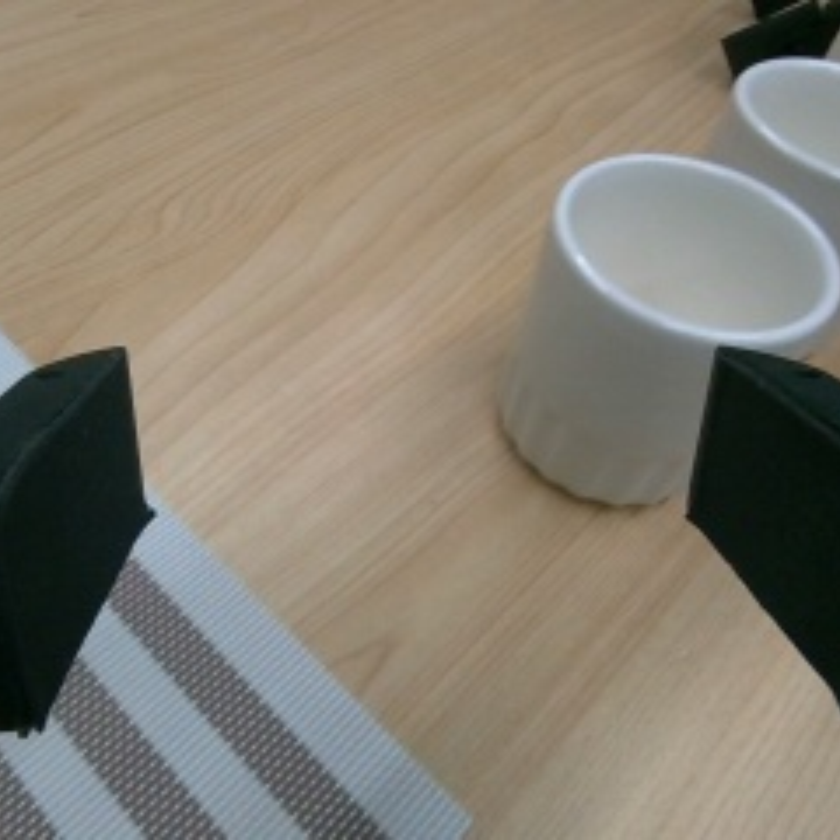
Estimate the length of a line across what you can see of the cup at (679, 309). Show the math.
True span ~ 8.4 cm
Edge pixels: (621, 501), (722, 170)
Span in pixels = sqrt((722 - 621)**2 + (501 - 170)**2) = 346 px
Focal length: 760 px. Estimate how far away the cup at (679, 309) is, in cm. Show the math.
Depth = focal length * true span / span in pixels = 760 * 8.4 / 346 = 18.5 cm
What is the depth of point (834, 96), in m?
0.221
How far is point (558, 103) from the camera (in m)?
0.328
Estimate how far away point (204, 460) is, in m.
0.200
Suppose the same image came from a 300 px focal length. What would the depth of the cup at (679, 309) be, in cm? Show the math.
Depth = focal length * true span / span in pixels = 300 * 8.4 / 346 = 7.3 cm
